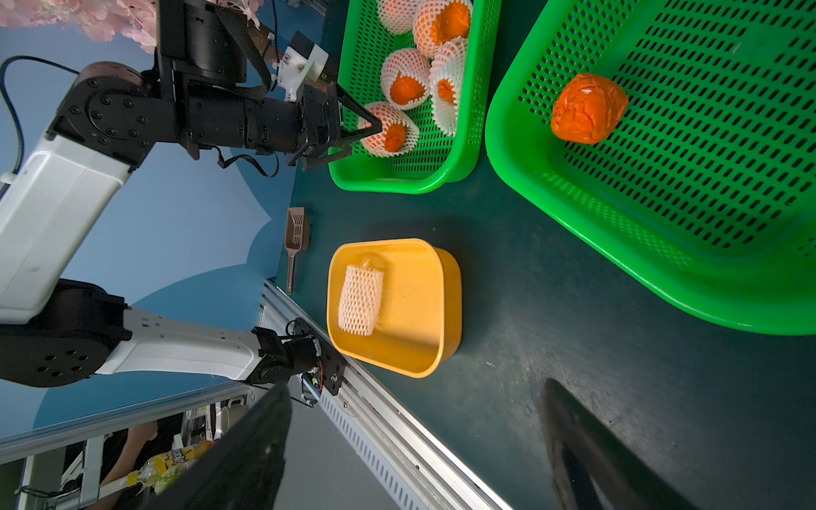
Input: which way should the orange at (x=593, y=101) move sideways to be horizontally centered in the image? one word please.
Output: left
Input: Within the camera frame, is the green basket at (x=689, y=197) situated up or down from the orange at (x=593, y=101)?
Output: down
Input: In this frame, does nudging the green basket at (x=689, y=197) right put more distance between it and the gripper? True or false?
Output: true
